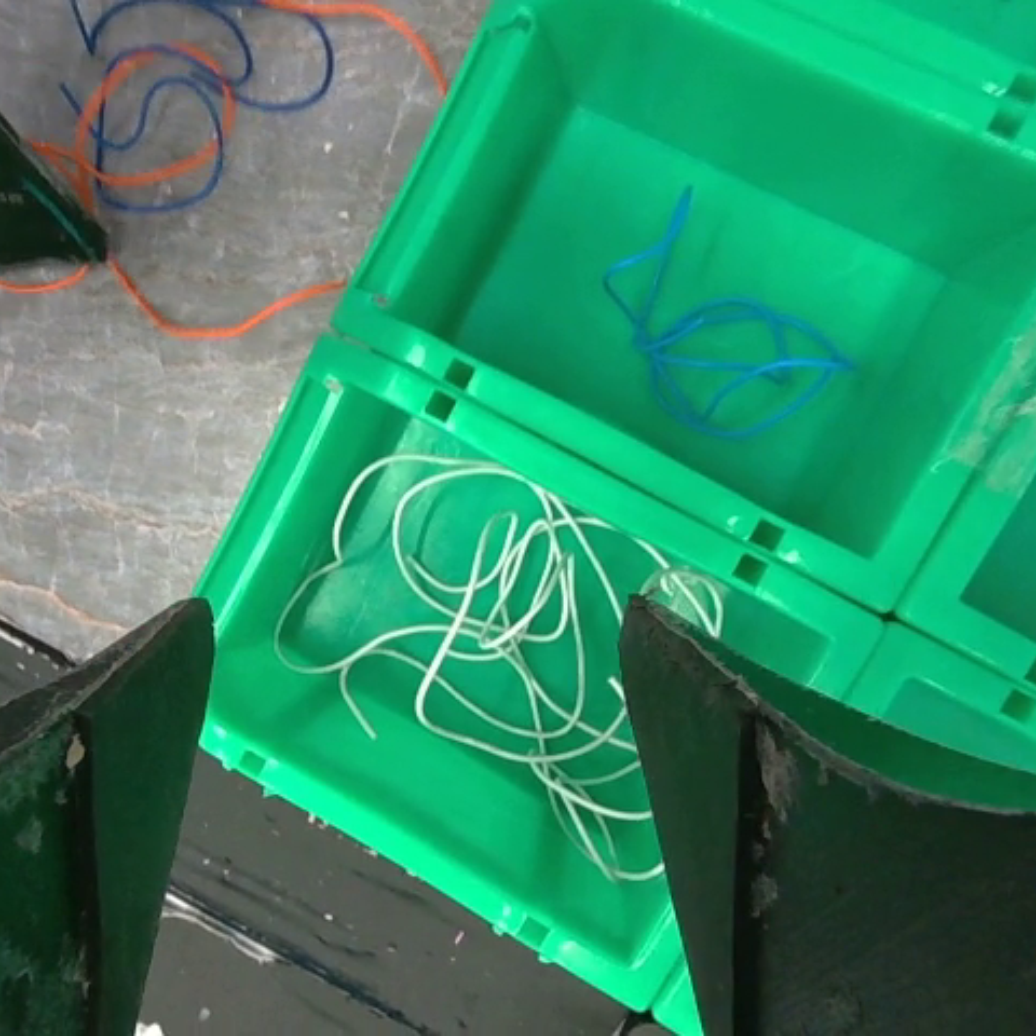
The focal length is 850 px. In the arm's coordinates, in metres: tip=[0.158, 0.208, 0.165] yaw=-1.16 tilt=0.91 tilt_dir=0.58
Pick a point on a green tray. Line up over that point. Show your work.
Green tray: pixel (864, 203)
Going straight down, the gripper lands at: (499, 576)
Gap right in the image ≈ 0.114 m
Gap up in the image ≈ 0.114 m
Image right, in the arm's axes = (cos(yaw), sin(yaw)) = (cos(-1.16), sin(-1.16)) = (0.399, -0.917)
Image up, in the arm's axes = (-sin(yaw), cos(yaw)) = (0.917, 0.399)
Move = gap right * image right + gap up * image up = 0.114 * (0.399, -0.917) + 0.114 * (0.917, 0.399) = (0.150, -0.059) m
New position = tip + move = (0.158, 0.208) + (0.150, -0.059) = (0.308, 0.149) m
Length of the move = sqrt(0.150^2 + (-0.059)^2) = 0.161 m
Lined up before moving (within 0.02 m)? 0.161 >= 0.02, so no
